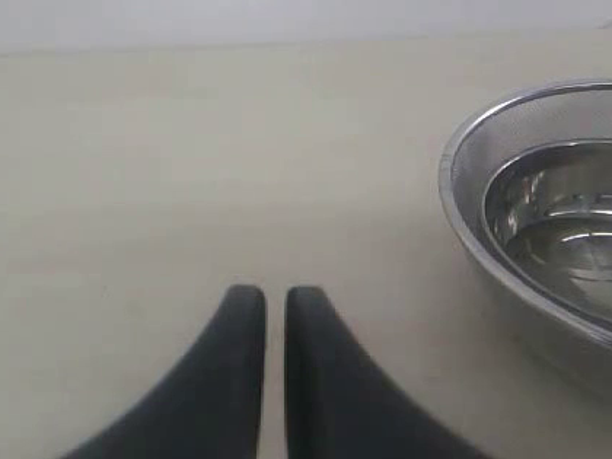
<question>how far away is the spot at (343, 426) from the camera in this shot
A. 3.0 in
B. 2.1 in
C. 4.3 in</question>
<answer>A</answer>
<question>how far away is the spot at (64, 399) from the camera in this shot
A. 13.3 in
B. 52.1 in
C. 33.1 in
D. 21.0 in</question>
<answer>A</answer>
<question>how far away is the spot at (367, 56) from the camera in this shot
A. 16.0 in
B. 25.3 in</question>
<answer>B</answer>
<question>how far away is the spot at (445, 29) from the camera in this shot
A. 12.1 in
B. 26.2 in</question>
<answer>B</answer>
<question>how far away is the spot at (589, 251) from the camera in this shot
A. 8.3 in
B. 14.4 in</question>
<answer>B</answer>
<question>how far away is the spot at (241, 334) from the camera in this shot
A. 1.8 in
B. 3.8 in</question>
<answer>B</answer>
